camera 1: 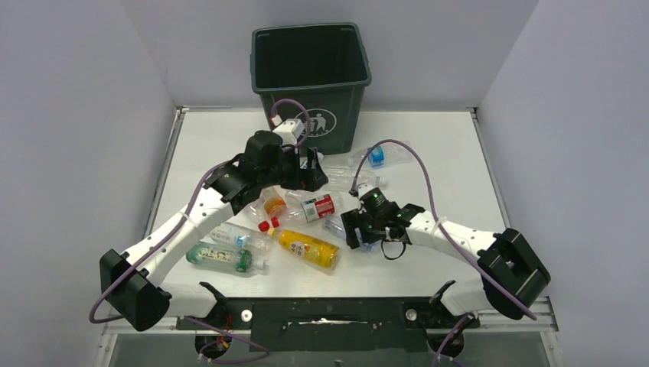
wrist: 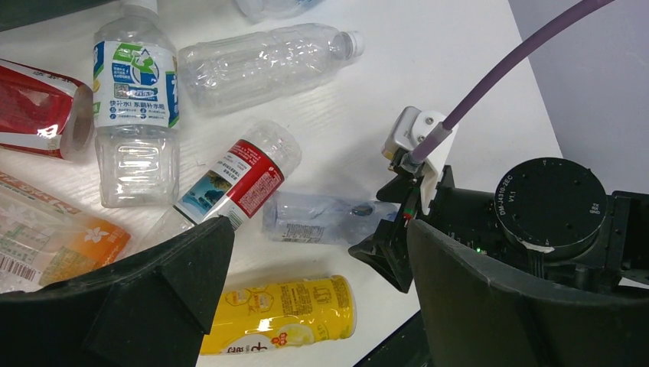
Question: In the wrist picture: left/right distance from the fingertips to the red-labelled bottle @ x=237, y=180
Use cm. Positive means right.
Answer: -8.2

